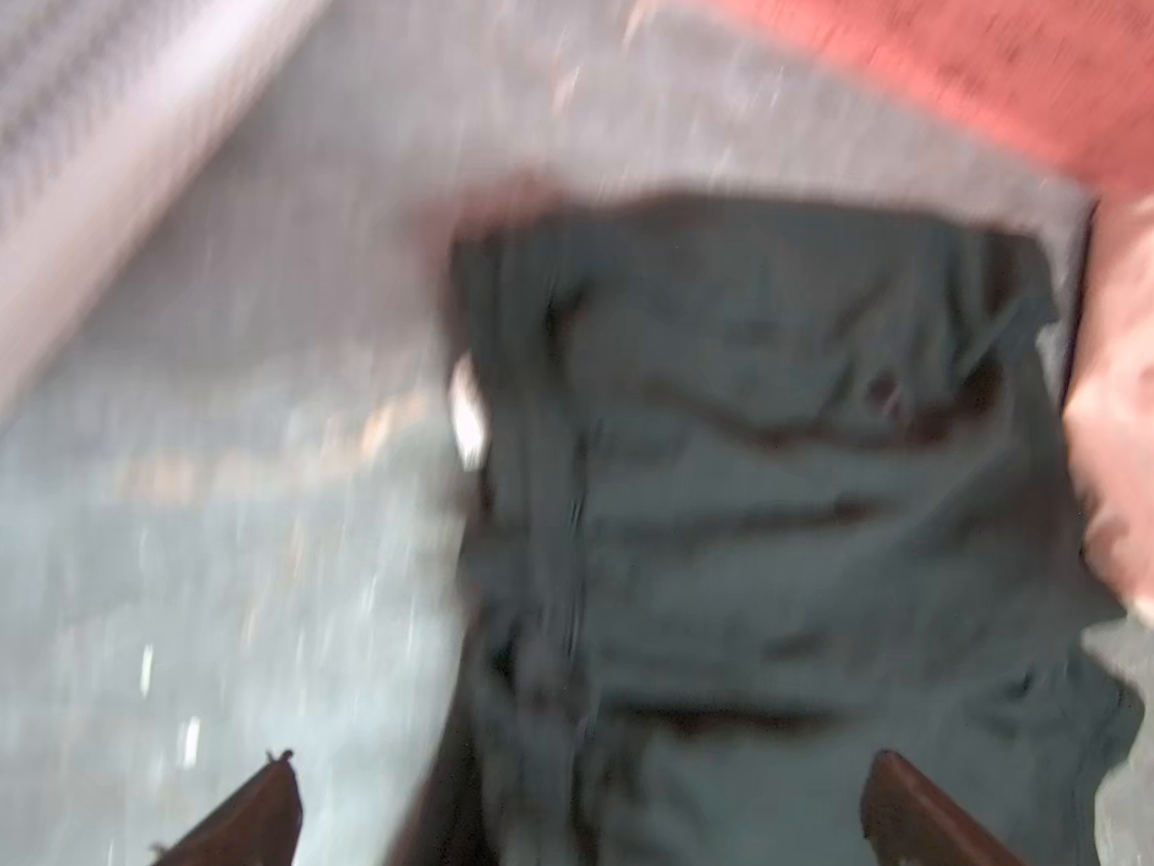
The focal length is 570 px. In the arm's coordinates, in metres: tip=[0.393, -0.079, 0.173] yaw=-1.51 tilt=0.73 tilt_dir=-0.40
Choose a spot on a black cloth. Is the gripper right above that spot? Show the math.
Black cloth: pixel (777, 580)
Going straight down, the gripper lands at: (430, 655)
Offset right in the picture ≈ 0.174 m
Offset up in the picture ≈ 0.028 m
Picture right, in the arm's axes = (cos(yaw), sin(yaw)) = (cos(-1.51), sin(-1.51)) = (0.061, -0.998)
Picture up, in the arm's axes = (-sin(yaw), cos(yaw)) = (0.998, 0.061)
Move = offset right · picture right + offset up · picture up = 0.174 · (0.061, -0.998) + 0.028 · (0.998, 0.061) = (0.039, -0.172) m
New position = tip + move = (0.393, -0.079) + (0.039, -0.172) = (0.432, -0.251) m
Length of the move = √(0.039² + (-0.172)²) = 0.176 m
Lined up (within 0.02 m)? 0.176 ≥ 0.02, so no
